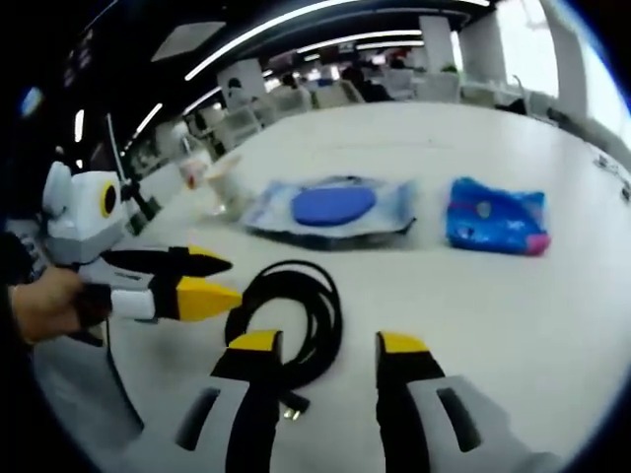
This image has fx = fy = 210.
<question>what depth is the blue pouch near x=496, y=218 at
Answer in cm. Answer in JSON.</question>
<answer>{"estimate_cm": 16.6}</answer>
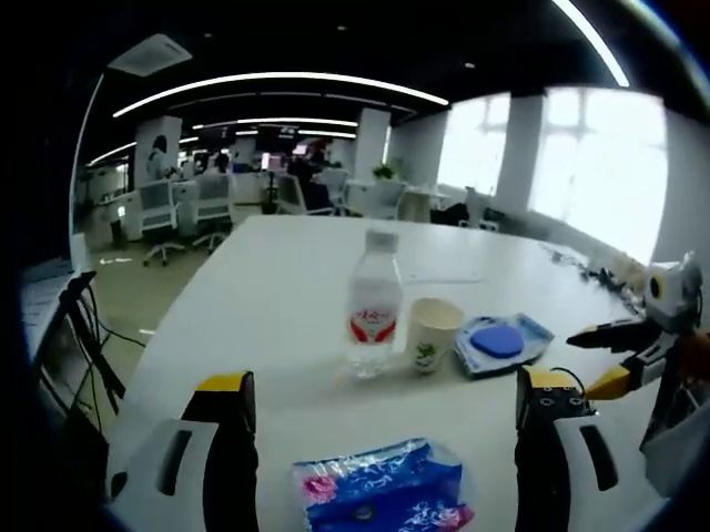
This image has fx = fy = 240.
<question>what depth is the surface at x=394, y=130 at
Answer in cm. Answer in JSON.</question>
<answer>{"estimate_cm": 567.5}</answer>
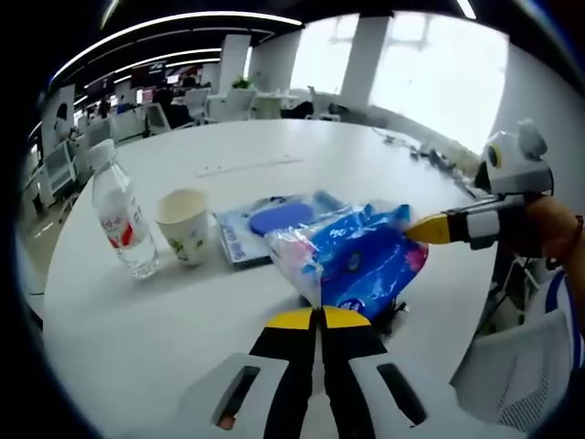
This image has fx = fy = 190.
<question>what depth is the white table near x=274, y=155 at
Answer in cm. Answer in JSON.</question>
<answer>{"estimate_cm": 53.1}</answer>
